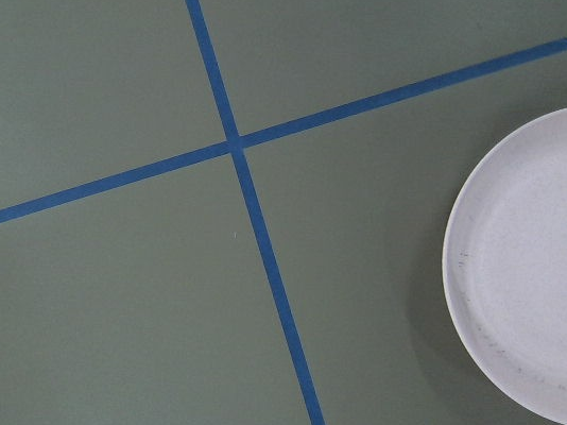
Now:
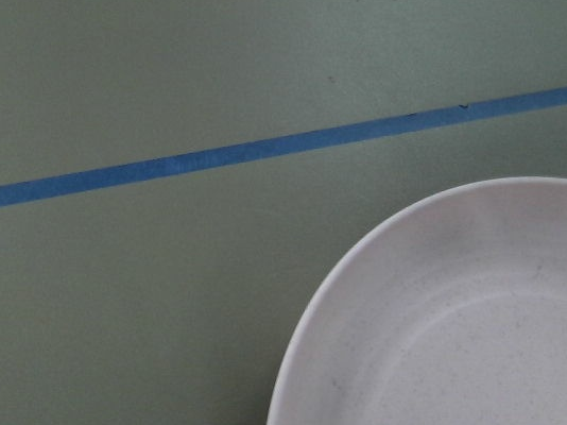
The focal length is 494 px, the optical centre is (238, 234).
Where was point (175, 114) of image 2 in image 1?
[379, 59]
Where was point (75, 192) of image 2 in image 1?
[328, 118]
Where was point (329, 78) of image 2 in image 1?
[478, 20]
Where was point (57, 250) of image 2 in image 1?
[324, 153]
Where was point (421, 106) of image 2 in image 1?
[539, 37]
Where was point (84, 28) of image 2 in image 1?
out of view
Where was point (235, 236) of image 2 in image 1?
[421, 138]
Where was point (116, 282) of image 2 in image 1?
[358, 169]
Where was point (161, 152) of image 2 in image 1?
[374, 87]
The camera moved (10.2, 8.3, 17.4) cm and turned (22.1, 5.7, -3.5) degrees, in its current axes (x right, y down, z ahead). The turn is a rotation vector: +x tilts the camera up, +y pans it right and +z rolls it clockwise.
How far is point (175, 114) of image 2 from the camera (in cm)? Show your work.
In image 1: (379, 59)
Lens distortion: small
Corrected for the turn = (379, 59) rotated by (-22.1, -5.7, 3.5) degrees = (325, 265)
Shift in y = 265 - 114 = 151 px
Pixels from centre = 265 - 234 = 31 px
Depth = (focal length * move down - pixels from centre * move ahead) / shift = (494 * 8.3 - 31 * 17.4) / 151 = (4100.2 - 539.4) / 151 = 3560.8 / 151 = 23.6 cm
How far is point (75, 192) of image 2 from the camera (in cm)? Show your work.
In image 1: (328, 118)
Lens distortion: small
Corrected for the turn = (328, 118) rotated by (-22.1, -5.7, 3.5) degrees = (277, 316)
Shift in x = 277 - 75 = 202 px
Pixels from centre = 277 - 238 = 39 px
Depth = (focal length * move right - pixels from centre * move ahead) / shift = (494 * 10.2 - 39 * 17.4) / 202 = (5038.8 - 678.6) / 202 = 4360.2 / 202 = 21.6 cm
